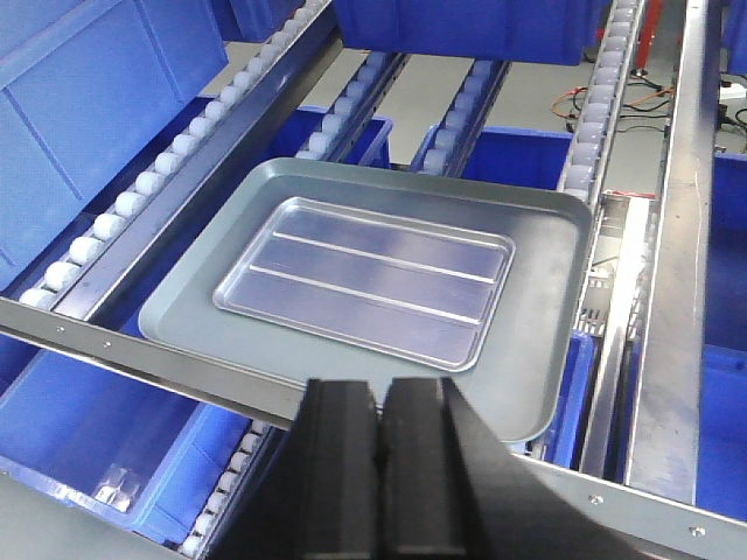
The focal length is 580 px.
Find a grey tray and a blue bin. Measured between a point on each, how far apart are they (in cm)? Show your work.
Grey tray: at (400, 286), depth: about 46.7 cm
Blue bin: at (551, 32), depth: about 66.3 cm
Gap in the image plane: about 33.4 cm
Depth gap = 66.3 - 46.7 = 19.6 cm
Total distance = sqrt(gap in the image plane^2 + depth gap^2) = sqrt(33.4^2 + 19.6^2) = 38.7 cm
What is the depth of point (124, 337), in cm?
44.4
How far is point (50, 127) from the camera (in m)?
0.532
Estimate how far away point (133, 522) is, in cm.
77.2
